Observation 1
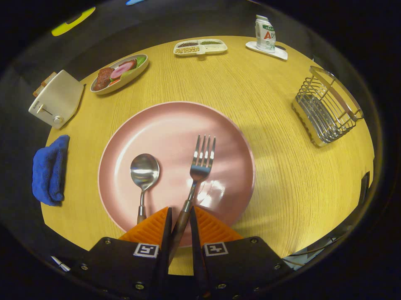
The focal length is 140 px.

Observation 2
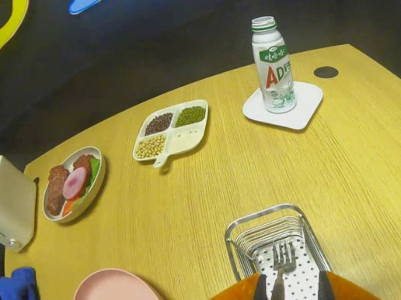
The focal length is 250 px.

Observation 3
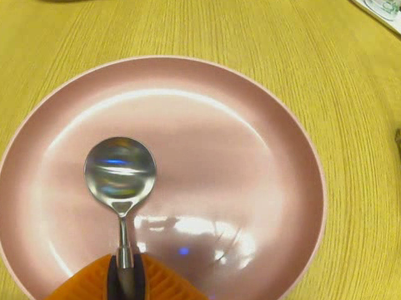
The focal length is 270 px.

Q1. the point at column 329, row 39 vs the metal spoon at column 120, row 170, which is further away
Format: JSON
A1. {"answer": "point at column 329, row 39"}

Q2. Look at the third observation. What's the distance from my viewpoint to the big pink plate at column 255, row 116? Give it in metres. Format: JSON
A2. {"answer_m": 0.187}

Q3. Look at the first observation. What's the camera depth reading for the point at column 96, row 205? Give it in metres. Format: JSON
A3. {"answer_m": 0.171}

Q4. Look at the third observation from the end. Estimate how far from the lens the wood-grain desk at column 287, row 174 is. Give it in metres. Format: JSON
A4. {"answer_m": 0.167}

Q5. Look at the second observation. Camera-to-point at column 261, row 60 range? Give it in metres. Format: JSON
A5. {"answer_m": 0.369}

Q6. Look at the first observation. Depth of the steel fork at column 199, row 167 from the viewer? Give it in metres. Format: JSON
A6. {"answer_m": 0.165}

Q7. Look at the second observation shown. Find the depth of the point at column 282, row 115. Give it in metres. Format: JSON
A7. {"answer_m": 0.430}

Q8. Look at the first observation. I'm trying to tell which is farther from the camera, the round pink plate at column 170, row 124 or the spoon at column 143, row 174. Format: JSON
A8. {"answer": "round pink plate"}

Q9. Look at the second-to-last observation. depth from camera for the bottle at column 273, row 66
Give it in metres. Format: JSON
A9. {"answer_m": 0.368}

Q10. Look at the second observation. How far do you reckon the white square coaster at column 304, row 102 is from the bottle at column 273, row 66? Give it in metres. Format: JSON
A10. {"answer_m": 0.114}

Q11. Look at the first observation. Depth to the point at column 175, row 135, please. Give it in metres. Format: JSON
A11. {"answer_m": 0.193}

